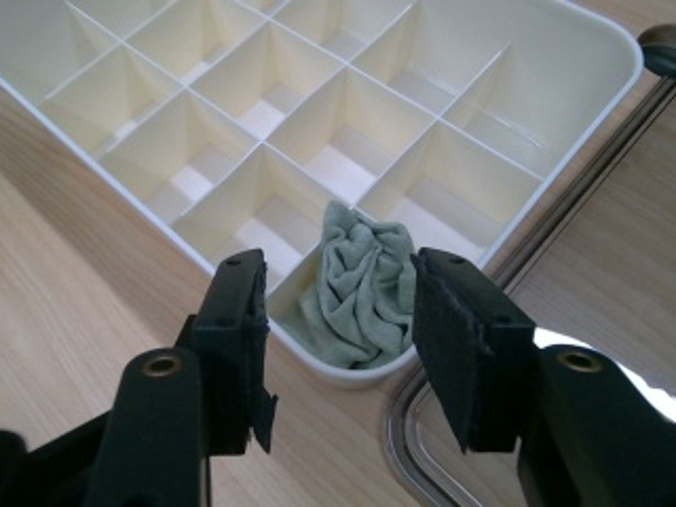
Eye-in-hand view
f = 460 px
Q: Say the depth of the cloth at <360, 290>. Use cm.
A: 19.3 centimeters
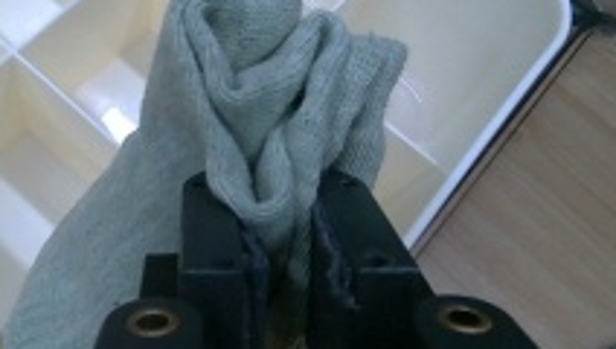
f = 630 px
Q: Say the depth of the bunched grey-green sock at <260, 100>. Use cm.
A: 9.3 centimeters
